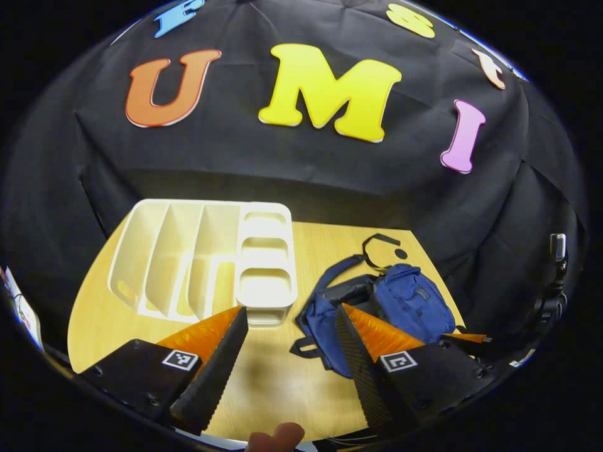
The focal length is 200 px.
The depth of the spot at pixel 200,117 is 39.8 centimeters.
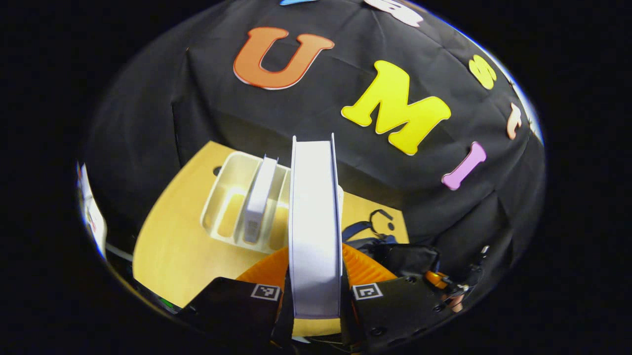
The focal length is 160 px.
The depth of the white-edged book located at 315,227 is 11.4 centimeters.
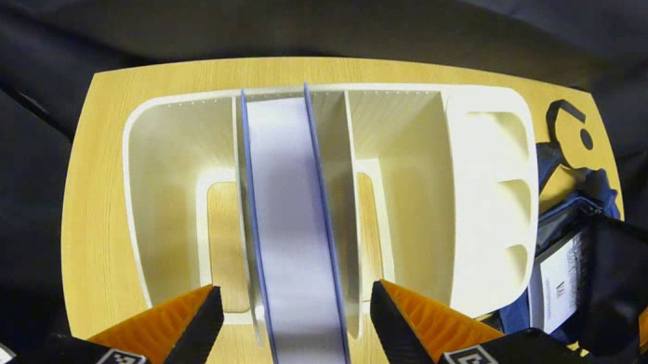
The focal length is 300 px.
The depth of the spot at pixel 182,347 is 8.3 centimeters.
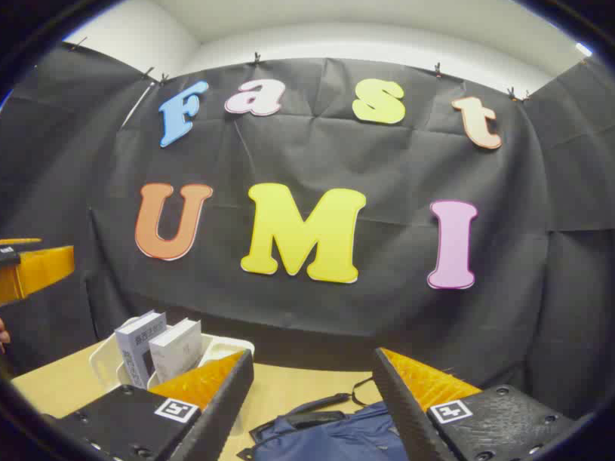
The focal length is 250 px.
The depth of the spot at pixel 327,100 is 79.2 centimeters.
